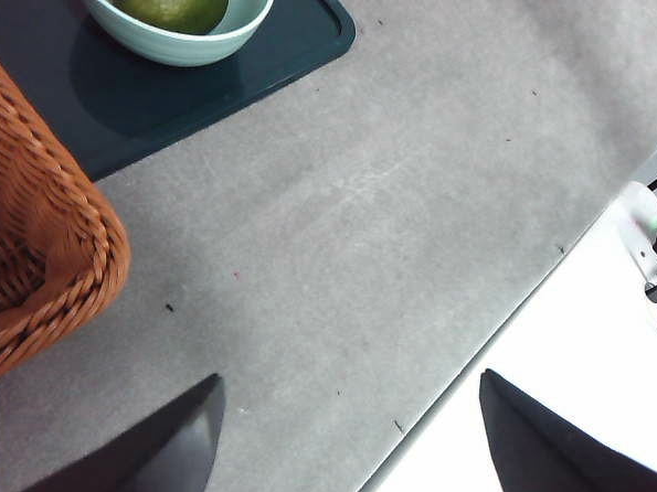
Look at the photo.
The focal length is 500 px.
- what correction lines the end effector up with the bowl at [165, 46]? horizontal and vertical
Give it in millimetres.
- left 109 millimeters / up 87 millimeters
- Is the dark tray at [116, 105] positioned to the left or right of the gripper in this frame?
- left
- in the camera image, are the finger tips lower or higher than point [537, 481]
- higher
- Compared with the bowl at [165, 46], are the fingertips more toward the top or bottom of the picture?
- bottom
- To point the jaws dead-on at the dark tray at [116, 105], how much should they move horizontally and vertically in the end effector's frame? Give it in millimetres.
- left 145 millimeters / up 55 millimeters
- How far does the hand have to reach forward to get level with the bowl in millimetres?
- 208 millimeters
